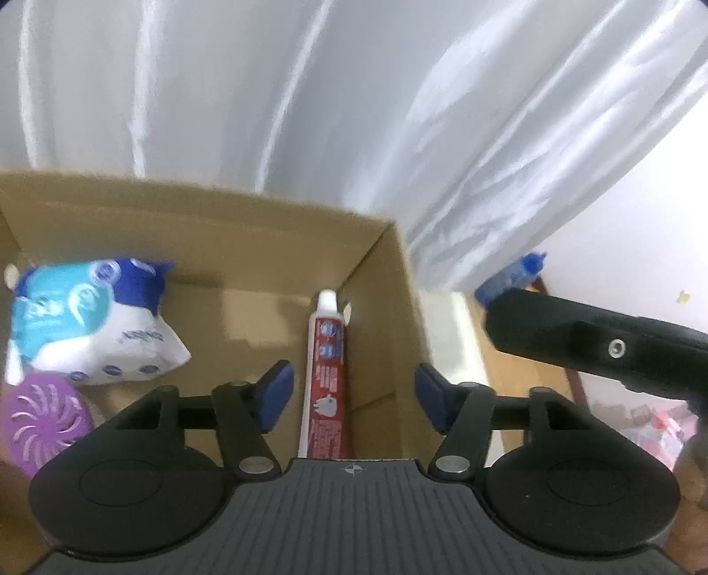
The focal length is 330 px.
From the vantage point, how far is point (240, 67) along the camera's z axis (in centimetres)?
26.1

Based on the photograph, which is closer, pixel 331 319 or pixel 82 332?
pixel 82 332

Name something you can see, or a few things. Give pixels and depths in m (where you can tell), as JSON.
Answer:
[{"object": "blue-and-white packet", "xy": [89, 319], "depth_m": 0.136}, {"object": "purple round lid", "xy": [42, 423]}, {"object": "cardboard box", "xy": [248, 230], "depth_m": 0.190}]

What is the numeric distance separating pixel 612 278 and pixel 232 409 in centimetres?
137.6

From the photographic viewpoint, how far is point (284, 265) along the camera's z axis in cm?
22.2

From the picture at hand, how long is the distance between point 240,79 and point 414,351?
30.8 centimetres

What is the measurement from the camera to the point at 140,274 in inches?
6.78

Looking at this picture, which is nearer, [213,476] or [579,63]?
[213,476]

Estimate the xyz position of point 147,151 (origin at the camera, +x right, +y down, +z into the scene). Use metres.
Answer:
(-0.246, -0.163, 0.302)

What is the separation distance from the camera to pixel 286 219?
0.19m

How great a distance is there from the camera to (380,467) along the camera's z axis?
0.06m

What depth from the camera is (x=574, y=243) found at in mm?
1147

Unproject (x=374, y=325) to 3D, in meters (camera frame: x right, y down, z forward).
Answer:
(0.008, 0.020, 0.201)

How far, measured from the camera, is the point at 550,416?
0.258 feet

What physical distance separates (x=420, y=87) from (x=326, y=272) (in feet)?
0.83

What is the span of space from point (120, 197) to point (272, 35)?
221mm

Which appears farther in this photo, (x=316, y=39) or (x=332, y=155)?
(x=332, y=155)

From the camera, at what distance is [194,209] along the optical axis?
16.8cm
